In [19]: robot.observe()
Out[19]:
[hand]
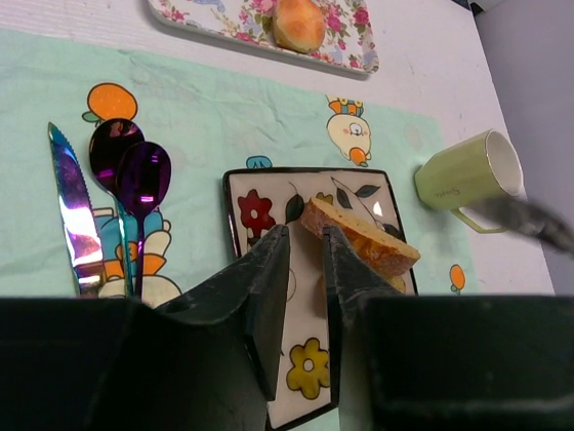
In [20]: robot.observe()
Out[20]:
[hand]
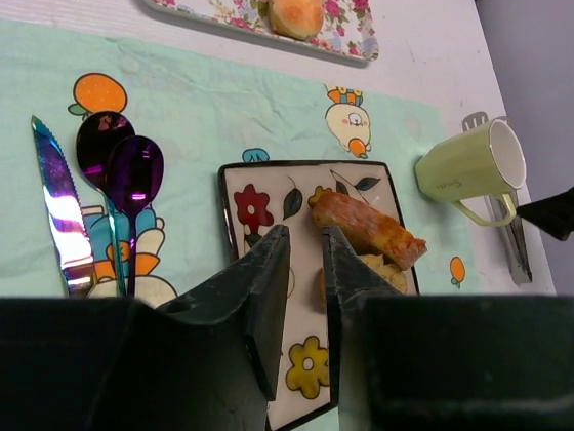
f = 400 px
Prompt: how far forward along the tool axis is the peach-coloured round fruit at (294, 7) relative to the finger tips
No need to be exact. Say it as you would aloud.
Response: Thirty-one centimetres

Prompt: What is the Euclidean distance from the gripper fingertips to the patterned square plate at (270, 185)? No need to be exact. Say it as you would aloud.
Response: Twenty-one centimetres

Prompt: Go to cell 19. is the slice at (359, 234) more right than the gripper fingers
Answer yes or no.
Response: Yes

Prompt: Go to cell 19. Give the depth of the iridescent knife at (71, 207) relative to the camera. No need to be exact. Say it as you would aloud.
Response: Twenty-seven centimetres

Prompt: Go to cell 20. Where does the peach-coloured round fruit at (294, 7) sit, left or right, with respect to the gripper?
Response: Left

